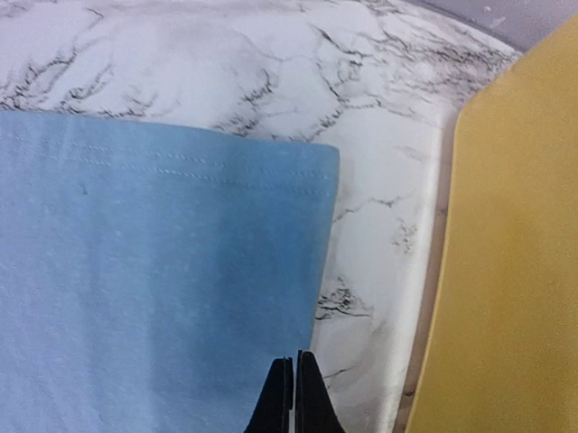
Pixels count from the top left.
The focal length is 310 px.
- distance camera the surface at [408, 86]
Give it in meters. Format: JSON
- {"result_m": 0.148}
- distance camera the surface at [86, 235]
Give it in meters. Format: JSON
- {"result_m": 0.114}
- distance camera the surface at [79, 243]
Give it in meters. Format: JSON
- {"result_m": 0.114}
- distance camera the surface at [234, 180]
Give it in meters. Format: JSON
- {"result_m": 0.127}
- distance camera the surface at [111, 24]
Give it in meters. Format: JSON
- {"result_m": 0.124}
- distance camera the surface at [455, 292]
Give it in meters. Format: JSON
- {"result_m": 0.116}
